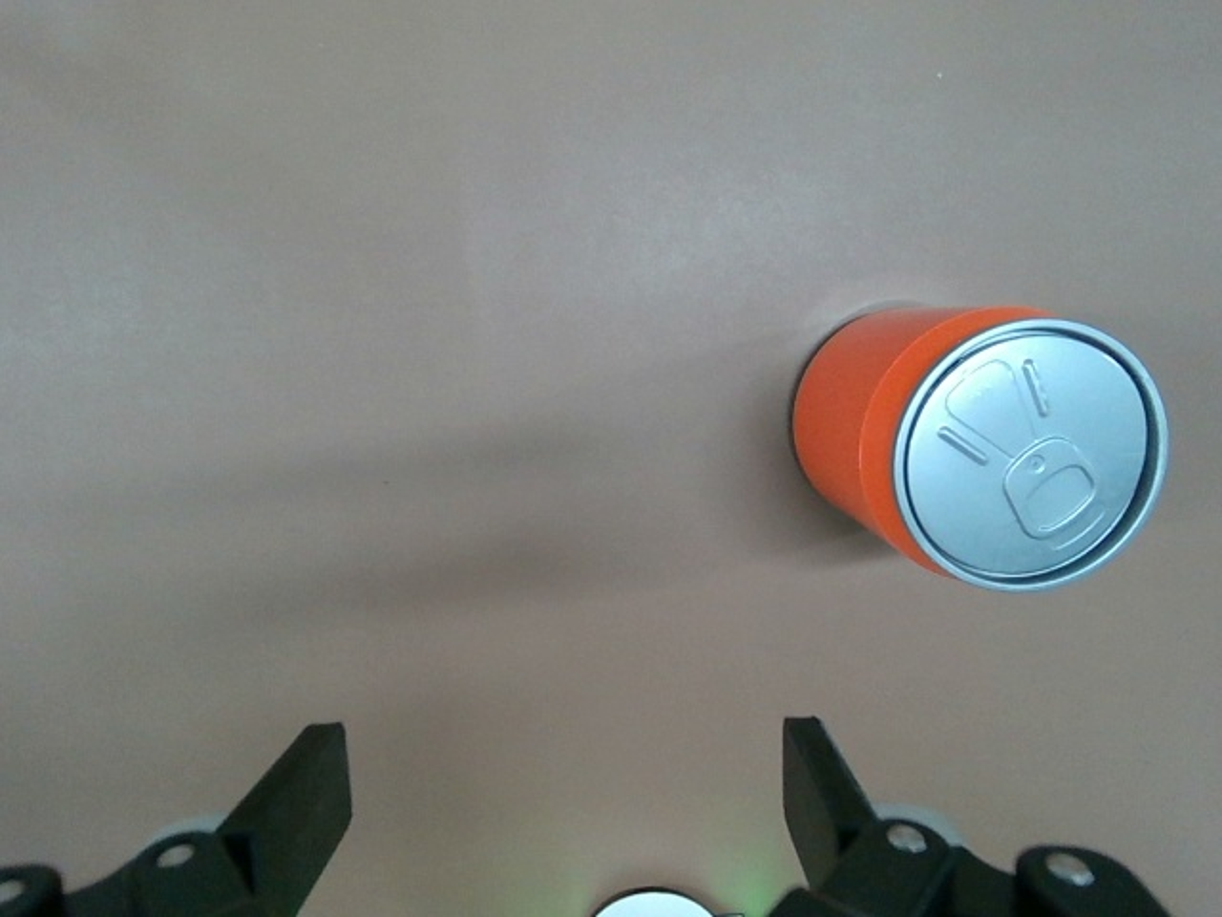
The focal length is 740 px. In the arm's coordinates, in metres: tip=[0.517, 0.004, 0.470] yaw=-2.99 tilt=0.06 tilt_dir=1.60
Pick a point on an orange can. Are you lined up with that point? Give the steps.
Orange can: at (953, 451)
Going straight down, the gripper lands at: (601, 434)
Offset right in the picture ≈ 0.211 m
Offset up in the picture ≈ 0.014 m (as if seen from straight overhead; perspective puts the point's pixel below the landing spot)
Picture right, in the arm's axes = (cos(yaw), sin(yaw)) = (cos(-2.99), sin(-2.99)) = (-0.989, -0.151)
Picture up, in the arm's axes = (-sin(yaw), cos(yaw)) = (0.151, -0.989)
Move = offset right * picture right + offset up * picture up = 0.211 * (-0.989, -0.151) + 0.014 * (0.151, -0.989) = (-0.207, -0.046) m
Goal = tip + move = (0.517, 0.004) + (-0.207, -0.046) = (0.310, -0.042) m
Distance to move = sqrt((-0.207)^2 + (-0.046)^2) = 0.212 m
Lined up (within 0.02 m)? 0.212 >= 0.02, so no
